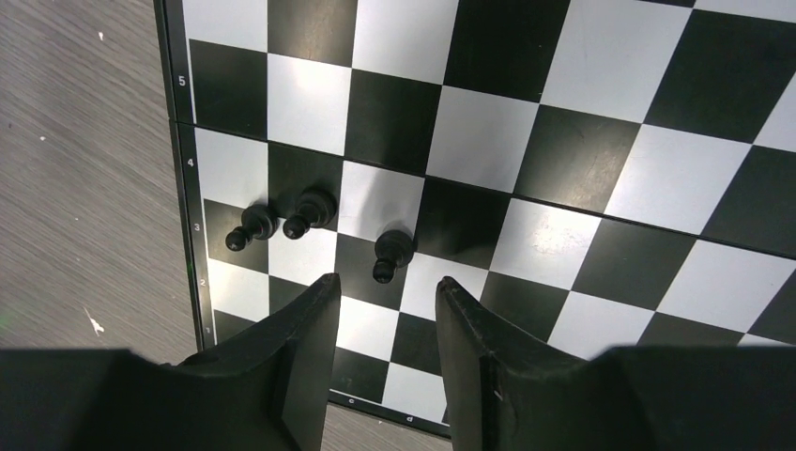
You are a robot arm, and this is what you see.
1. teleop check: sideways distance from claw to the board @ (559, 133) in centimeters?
5.7 cm to the right
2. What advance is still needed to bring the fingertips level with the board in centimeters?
approximately 2.6 cm
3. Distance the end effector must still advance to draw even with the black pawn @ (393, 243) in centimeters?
approximately 1.6 cm
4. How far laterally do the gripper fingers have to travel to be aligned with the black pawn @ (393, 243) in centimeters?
0.3 cm to the right
